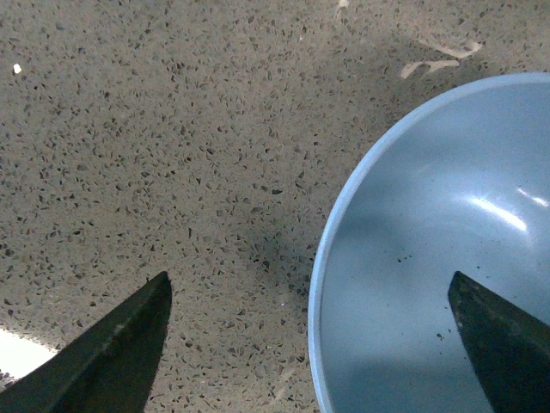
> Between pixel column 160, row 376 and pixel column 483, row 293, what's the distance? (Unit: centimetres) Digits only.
11.2
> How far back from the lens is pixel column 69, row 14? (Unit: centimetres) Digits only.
14.1
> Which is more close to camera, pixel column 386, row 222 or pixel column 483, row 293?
pixel column 483, row 293
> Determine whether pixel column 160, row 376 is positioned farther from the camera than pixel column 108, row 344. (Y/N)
Y
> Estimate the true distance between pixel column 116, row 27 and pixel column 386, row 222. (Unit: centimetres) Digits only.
13.7
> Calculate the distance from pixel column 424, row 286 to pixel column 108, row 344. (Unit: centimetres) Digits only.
11.6
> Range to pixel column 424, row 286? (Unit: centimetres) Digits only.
13.7
